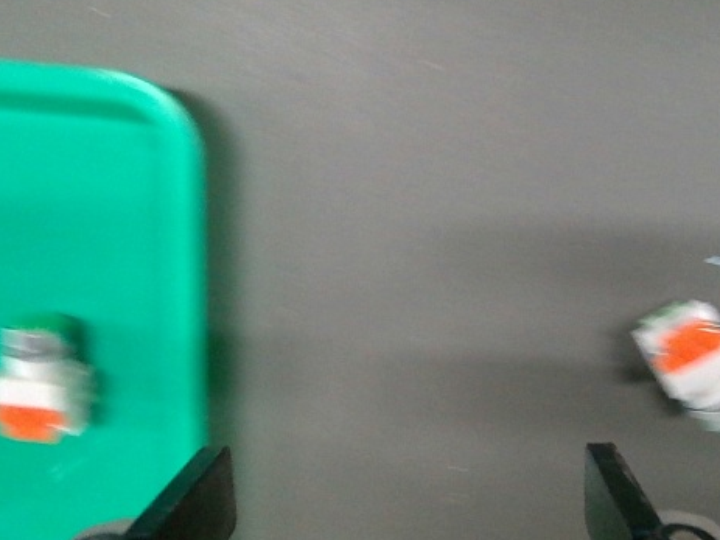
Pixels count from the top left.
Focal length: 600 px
Determine whether the green tray located at (76, 164) is within 50 centimetres of the end-effector fingertips. Yes or no?
=> yes
